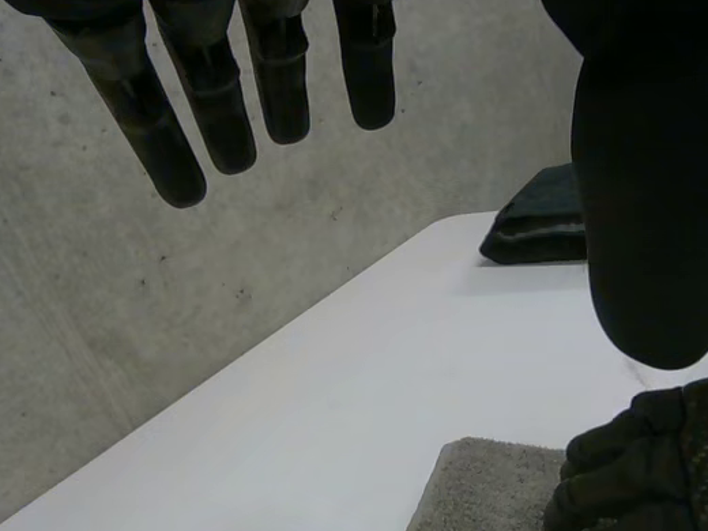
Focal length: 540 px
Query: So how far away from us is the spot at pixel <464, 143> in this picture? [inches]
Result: 42.5 in from the camera.
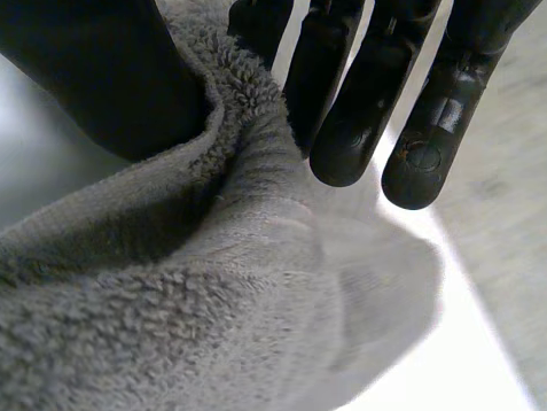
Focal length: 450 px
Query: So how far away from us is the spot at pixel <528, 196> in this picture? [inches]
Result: 19.1 in from the camera.
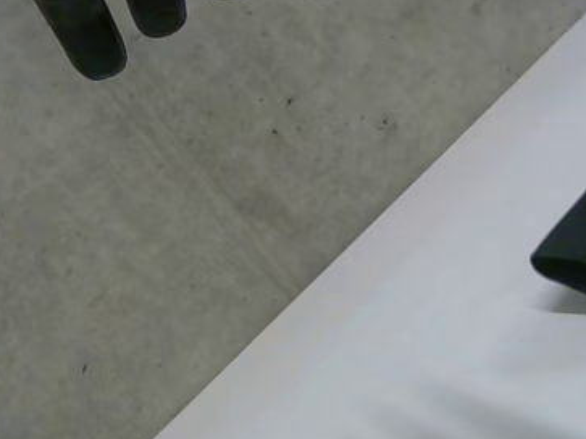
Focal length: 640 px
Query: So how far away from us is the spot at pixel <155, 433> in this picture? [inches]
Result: 25.9 in from the camera.
